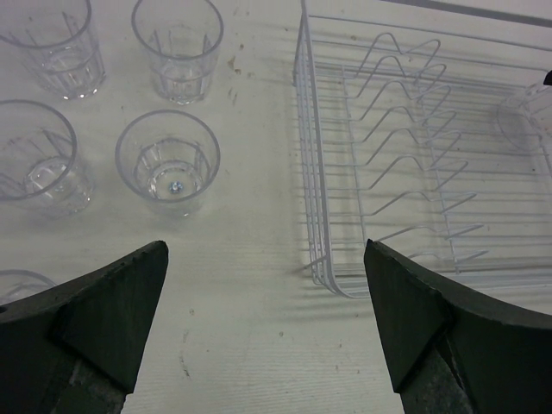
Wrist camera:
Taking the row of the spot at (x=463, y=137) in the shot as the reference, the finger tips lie below it.
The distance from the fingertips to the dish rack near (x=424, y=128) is 39.0 centimeters.
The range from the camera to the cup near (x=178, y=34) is 37.2 centimeters.
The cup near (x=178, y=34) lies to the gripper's left.
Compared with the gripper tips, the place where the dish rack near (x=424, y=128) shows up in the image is higher.
